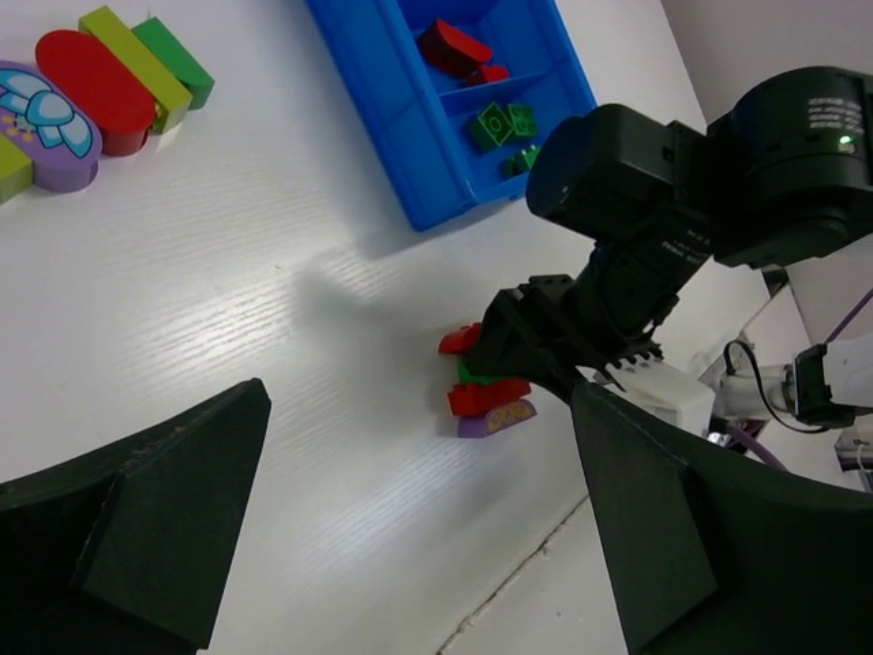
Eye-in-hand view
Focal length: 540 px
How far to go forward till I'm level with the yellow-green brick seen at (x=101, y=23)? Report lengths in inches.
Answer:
9.6 inches in the pointing direction.
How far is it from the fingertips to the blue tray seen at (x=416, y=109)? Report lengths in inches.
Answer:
It's 11.5 inches.
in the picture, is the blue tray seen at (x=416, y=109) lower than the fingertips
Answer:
No.
